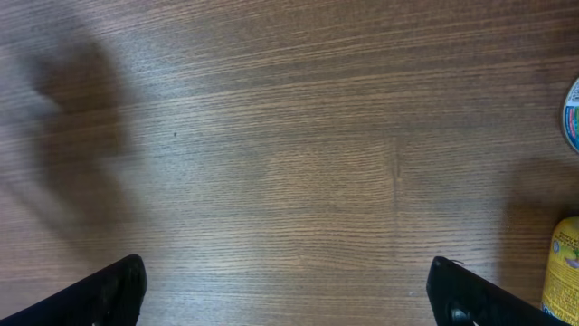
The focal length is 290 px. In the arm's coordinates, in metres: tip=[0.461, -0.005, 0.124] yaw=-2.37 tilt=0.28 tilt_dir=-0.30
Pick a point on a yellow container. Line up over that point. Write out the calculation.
Yellow container: pixel (559, 304)
Where the gripper would land: (311, 176)
Error right in the picture ≈ 0.157 m
Error up in the picture ≈ -0.066 m
Picture right, in the arm's axes = (cos(yaw), sin(yaw)) = (cos(-2.37), sin(-2.37)) = (-0.717, -0.697)
Picture up, in the arm's axes = (-sin(yaw), cos(yaw)) = (0.697, -0.717)
Move = error right × picture right + error up × picture up = 0.157 × (-0.717, -0.697) + (-0.066) × (0.697, -0.717) = (-0.159, -0.062) m
Target = tip + move = (0.461, -0.005) + (-0.159, -0.062) = (0.302, -0.067) m
Length of the move = √((-0.159)² + (-0.062)²) = 0.171 m
Lined up before moving (within 0.02 m)? 0.171 ≥ 0.02, so no
